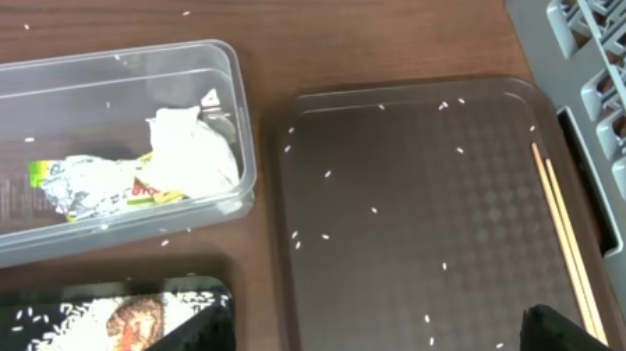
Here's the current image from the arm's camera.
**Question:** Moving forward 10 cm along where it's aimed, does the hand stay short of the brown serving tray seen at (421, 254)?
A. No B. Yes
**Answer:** B.

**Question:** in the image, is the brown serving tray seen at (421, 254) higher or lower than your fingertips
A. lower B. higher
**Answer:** B.

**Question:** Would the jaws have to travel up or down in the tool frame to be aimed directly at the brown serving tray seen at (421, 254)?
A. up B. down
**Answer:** B.

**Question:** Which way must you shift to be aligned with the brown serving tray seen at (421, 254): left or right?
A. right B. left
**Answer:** A.

